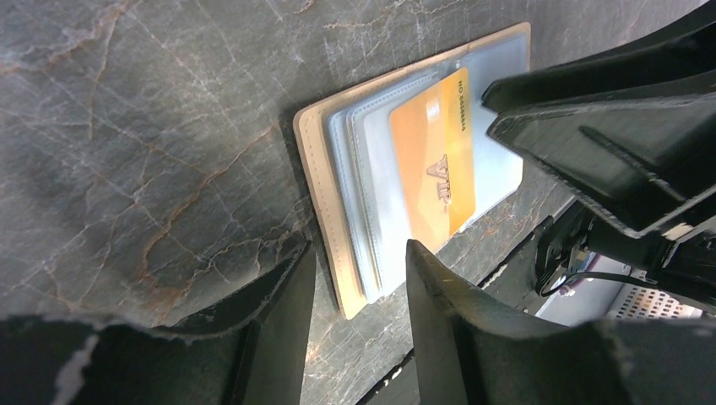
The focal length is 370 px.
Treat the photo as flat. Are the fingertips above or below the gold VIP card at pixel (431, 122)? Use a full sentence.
The fingertips appear below the gold VIP card at pixel (431, 122) in the photo.
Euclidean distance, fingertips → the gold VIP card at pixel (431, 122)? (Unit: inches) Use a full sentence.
The straight-line distance between the gripper tips and the gold VIP card at pixel (431, 122) is 2.6 inches.
